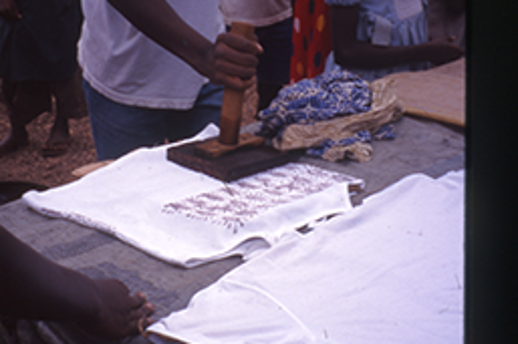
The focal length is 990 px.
Query: How much distance separates the camera from the white cloth pile located at x=196, y=204 (m)? Number only.
Result: 1.84
Query: How much distance separates the camera from point x=119, y=129 (m)? Number only.
Result: 2.37
Query: How much distance separates the camera from point x=226, y=172 (m)? Number only.
Result: 1.96
